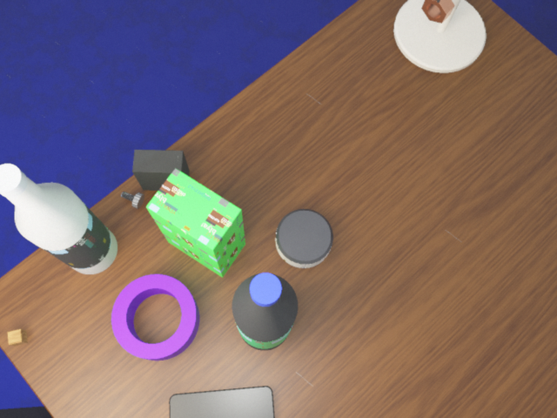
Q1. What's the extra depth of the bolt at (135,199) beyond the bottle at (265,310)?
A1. Approximately 279 millimeters.

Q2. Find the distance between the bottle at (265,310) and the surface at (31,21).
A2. Approximately 1858 millimeters.

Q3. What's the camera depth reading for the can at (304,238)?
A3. Approximately 829 millimeters.

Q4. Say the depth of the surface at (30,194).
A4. Approximately 594 millimeters.

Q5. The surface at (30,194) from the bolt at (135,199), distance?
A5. Approximately 262 millimeters.

